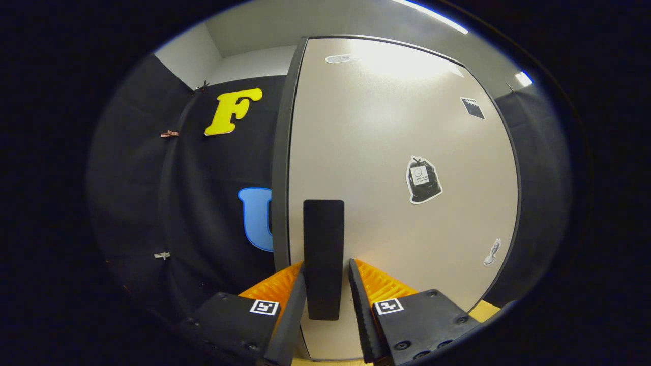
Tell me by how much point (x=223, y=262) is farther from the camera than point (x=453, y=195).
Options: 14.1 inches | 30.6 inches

14.1 inches

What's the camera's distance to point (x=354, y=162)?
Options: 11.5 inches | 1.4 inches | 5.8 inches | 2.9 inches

5.8 inches

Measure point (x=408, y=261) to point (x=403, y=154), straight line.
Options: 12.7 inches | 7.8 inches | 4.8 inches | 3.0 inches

4.8 inches

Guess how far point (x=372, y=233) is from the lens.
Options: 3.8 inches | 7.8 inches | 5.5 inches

5.5 inches

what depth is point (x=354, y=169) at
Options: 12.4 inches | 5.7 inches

5.7 inches

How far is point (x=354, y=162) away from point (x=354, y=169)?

0.3 inches

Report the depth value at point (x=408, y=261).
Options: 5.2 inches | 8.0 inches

5.2 inches

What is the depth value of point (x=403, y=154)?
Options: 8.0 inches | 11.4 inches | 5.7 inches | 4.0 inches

5.7 inches

